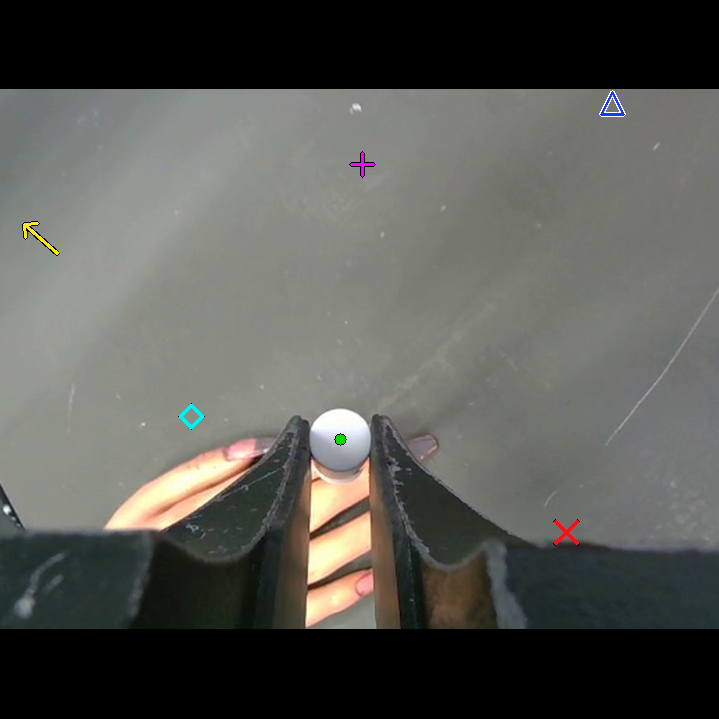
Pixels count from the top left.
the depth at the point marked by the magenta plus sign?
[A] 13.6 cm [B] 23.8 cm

B

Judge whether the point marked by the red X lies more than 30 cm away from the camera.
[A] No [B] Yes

A

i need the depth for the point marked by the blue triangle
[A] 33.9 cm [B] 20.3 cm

B

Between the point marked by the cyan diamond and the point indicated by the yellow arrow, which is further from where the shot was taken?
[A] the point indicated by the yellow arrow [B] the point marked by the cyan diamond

A

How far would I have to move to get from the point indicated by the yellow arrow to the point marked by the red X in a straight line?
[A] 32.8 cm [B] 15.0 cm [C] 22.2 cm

A

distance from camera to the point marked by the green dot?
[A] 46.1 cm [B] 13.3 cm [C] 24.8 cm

B

